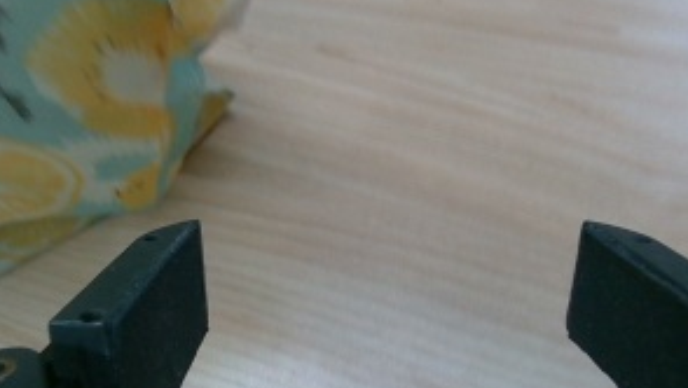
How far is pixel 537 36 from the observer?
0.259 m

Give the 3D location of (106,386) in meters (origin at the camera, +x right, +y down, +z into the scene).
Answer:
(-0.031, 0.025, 0.065)

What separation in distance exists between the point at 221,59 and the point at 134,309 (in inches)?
8.41

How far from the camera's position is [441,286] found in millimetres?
183

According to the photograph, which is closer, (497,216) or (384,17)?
(497,216)

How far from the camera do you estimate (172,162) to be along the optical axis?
0.205m

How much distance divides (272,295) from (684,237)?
0.155 m

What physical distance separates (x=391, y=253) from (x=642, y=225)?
9.6 centimetres

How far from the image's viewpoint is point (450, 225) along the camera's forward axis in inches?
7.79

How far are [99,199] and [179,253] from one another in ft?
0.423

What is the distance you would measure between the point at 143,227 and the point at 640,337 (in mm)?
184

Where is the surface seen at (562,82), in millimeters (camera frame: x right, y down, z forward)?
(102, -52, 239)

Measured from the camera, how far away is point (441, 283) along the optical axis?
7.24 inches

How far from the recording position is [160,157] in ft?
0.647

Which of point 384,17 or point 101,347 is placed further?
point 384,17

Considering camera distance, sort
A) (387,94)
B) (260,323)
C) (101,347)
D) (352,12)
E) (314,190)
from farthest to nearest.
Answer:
(352,12)
(387,94)
(314,190)
(260,323)
(101,347)

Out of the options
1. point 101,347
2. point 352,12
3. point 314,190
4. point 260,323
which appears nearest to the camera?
point 101,347

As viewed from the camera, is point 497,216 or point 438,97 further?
point 438,97

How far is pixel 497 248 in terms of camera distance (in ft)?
0.625

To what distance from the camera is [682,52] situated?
24.7 centimetres

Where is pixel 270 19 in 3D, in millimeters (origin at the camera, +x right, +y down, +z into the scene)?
(-40, -94, 279)

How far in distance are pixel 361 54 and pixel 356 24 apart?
0.96 inches

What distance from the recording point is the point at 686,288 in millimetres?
71
